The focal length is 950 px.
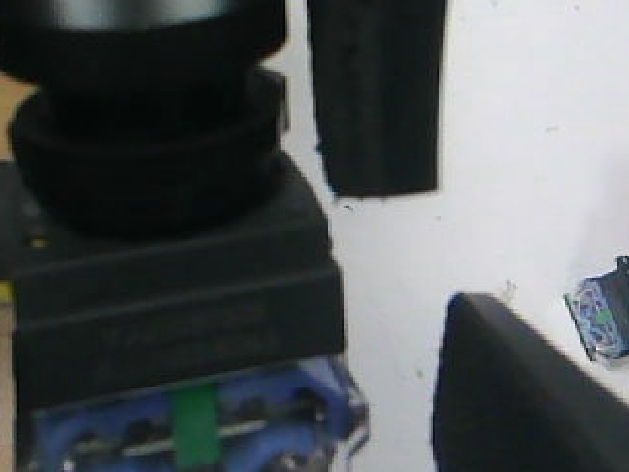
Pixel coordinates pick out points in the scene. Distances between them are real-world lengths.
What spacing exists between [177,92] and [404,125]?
0.023 metres

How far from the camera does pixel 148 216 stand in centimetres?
9.7

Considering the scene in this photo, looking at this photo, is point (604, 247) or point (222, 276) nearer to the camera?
point (222, 276)

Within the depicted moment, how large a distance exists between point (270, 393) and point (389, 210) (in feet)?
1.113

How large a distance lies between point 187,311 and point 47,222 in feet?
0.060

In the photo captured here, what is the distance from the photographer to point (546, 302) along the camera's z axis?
1.517 ft

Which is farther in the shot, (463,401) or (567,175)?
(567,175)

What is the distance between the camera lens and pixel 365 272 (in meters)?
0.430

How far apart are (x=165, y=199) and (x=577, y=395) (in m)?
0.043

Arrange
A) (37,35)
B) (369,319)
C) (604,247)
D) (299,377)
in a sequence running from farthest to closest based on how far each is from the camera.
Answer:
1. (604,247)
2. (369,319)
3. (299,377)
4. (37,35)

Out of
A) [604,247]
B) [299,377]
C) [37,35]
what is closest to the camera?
[37,35]

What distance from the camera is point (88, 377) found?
0.100 meters

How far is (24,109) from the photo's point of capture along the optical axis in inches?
4.08

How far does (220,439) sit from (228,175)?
0.030 metres

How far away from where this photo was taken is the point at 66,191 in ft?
0.317

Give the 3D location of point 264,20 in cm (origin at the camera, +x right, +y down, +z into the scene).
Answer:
(-0.5, -2.1, 9.3)

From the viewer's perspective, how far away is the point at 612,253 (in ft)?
1.602

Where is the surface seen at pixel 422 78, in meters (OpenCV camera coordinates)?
(0.011, -0.016, 0.095)

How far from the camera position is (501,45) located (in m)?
0.508

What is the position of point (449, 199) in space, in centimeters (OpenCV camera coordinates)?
(6.3, -1.8, 46.0)

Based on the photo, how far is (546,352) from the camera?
10.3 centimetres

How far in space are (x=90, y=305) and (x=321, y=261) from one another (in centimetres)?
2.5

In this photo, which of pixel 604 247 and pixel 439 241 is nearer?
pixel 439 241
